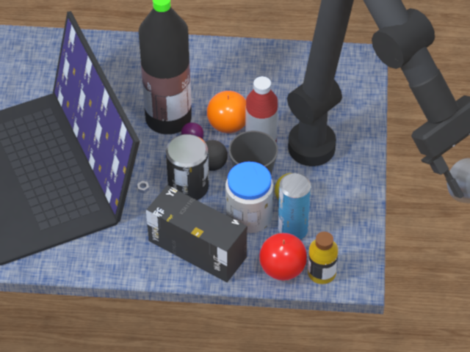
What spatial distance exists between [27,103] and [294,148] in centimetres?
51.6

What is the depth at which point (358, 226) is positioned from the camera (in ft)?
8.671

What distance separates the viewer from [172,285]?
2.566 metres

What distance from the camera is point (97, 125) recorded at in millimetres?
2641

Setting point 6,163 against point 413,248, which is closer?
point 6,163

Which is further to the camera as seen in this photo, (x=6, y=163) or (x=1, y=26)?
(x=1, y=26)

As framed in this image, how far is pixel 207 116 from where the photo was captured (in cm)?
275.8

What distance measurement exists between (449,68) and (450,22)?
17.5cm

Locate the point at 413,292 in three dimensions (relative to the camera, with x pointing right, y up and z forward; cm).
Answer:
(43.2, -28.3, 360.0)

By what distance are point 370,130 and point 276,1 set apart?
1.498 metres

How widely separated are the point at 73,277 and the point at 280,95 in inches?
21.92

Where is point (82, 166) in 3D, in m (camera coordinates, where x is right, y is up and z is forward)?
(-0.278, 0.017, 2.714)

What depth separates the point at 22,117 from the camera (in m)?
2.788

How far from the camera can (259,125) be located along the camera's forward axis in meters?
2.691

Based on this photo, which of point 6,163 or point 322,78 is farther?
point 6,163

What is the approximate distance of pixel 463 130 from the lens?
2346 millimetres

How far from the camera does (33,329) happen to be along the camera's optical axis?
3.539m
